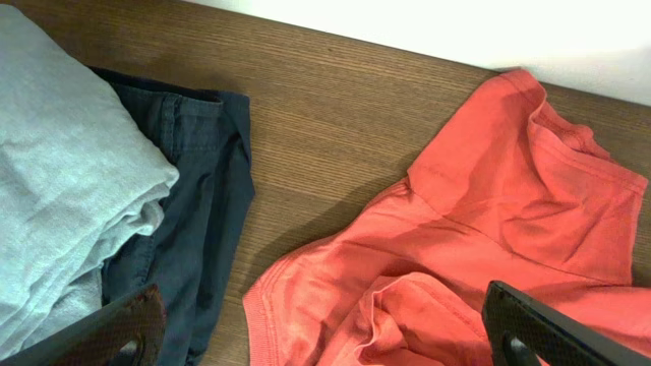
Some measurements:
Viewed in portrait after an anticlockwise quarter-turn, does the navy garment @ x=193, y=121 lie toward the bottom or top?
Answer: bottom
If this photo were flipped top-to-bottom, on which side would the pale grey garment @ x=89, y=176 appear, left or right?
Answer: left
